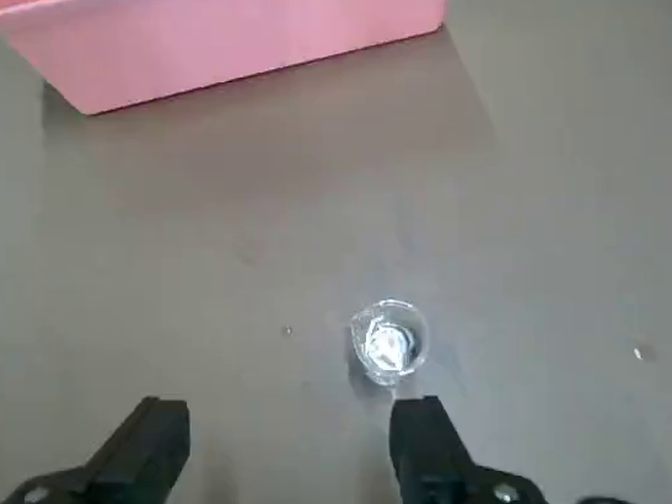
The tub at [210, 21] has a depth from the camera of 321 millimetres.
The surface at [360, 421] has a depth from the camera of 265 millimetres.
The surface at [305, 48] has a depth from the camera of 364 millimetres.
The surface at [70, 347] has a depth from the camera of 297 millimetres.
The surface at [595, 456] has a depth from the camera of 249 millimetres.
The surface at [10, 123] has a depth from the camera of 381 millimetres.
